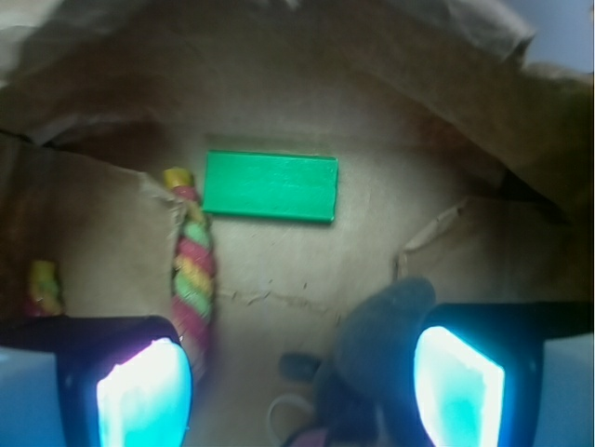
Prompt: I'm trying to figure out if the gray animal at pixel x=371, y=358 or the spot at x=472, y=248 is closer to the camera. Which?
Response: The gray animal at pixel x=371, y=358

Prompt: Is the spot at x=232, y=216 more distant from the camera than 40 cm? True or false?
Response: False

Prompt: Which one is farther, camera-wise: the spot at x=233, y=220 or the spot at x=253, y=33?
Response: The spot at x=233, y=220

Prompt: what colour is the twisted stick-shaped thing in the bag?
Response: pink, yellow and green

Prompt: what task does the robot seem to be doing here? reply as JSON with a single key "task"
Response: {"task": "picking items out of a brown paper bag"}

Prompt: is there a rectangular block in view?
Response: Yes, there's a rectangular block lying in view.

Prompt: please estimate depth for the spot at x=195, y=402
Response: ~14.6 cm

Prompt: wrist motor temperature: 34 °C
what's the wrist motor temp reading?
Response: 34 °C

